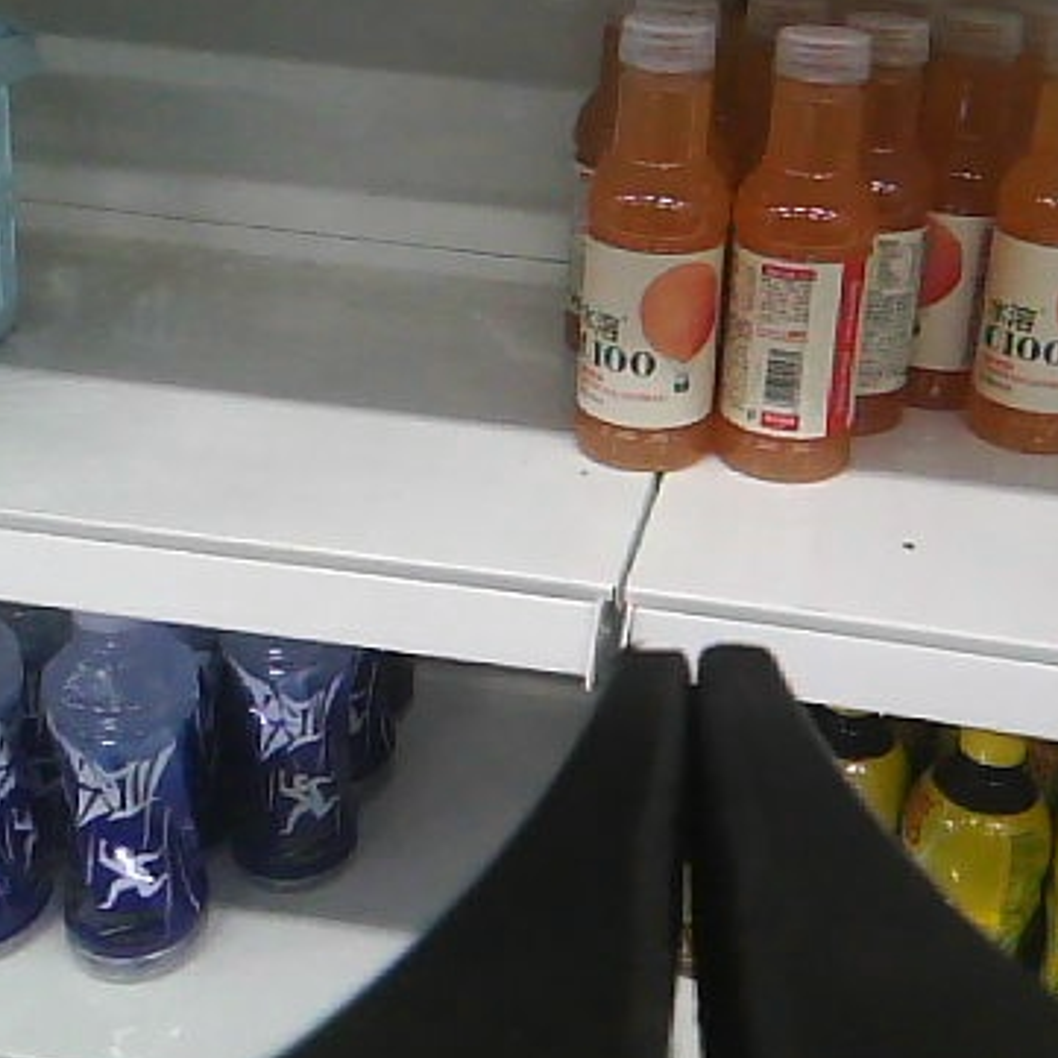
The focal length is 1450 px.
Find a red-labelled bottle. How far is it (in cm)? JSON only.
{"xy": [898, 165], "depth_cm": 65.1}
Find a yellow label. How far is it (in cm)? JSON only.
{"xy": [989, 860], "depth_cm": 65.8}
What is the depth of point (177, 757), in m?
0.72
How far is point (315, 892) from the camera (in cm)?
81.3
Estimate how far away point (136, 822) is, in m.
0.72
